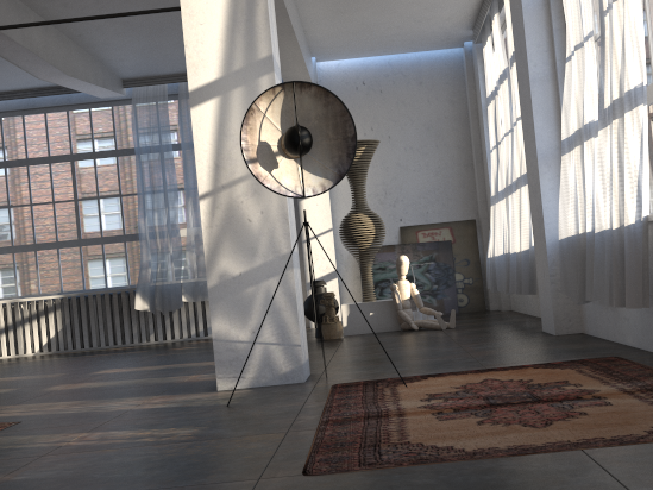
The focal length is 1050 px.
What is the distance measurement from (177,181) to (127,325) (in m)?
2.29

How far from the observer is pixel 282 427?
16.0ft

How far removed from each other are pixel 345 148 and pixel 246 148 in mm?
618

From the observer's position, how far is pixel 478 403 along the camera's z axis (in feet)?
16.2

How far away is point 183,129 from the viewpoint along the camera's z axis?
52.0 ft

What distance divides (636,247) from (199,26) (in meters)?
3.24

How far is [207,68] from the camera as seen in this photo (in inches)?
281

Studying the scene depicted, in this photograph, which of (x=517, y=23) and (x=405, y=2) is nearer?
(x=517, y=23)

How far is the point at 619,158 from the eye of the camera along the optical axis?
640 cm

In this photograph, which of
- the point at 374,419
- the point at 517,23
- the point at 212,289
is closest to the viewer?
the point at 374,419

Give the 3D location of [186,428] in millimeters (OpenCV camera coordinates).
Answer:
(-689, 905, 5201)

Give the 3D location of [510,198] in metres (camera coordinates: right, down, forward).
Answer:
(2.14, -0.54, 12.17)

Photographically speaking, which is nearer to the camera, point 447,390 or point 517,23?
point 447,390

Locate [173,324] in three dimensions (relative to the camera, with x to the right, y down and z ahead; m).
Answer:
(-2.28, 1.18, 15.73)

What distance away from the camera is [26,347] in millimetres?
15814

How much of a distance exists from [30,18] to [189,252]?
4.74m

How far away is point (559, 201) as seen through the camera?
8473mm

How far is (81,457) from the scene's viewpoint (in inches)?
181

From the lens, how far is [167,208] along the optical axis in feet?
52.2

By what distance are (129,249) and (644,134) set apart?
36.0ft

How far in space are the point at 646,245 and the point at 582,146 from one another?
5.70 ft

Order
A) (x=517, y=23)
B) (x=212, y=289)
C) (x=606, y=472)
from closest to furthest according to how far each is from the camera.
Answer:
(x=606, y=472)
(x=212, y=289)
(x=517, y=23)

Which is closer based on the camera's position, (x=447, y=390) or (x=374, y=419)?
(x=374, y=419)
